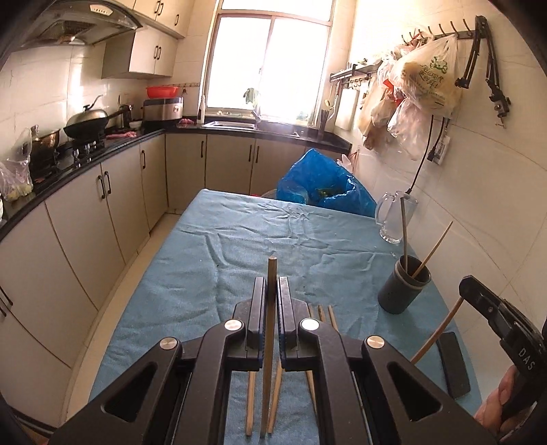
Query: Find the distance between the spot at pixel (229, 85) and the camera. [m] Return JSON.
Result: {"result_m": 1.650}
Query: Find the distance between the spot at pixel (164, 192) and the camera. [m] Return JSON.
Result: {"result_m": 1.590}
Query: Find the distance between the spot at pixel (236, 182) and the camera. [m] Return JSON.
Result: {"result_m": 1.614}
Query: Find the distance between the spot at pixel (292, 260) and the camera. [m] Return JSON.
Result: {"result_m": 0.454}
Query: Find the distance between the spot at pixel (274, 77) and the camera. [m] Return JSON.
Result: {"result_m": 1.611}
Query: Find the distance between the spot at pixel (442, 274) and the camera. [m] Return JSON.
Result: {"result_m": 0.520}
